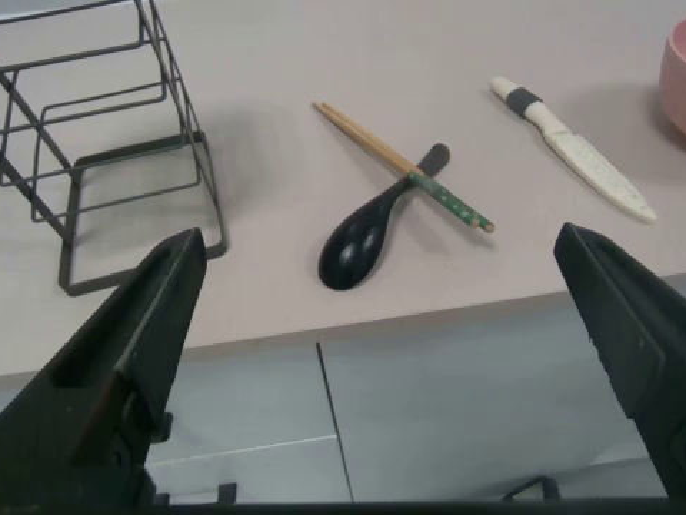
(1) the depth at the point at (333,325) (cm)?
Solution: ~29.6 centimeters
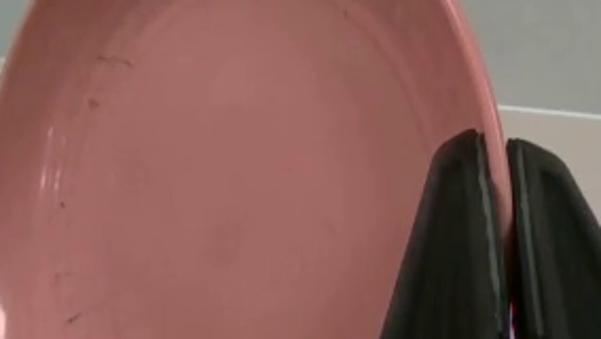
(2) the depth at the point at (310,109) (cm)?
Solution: ~16.5 centimeters
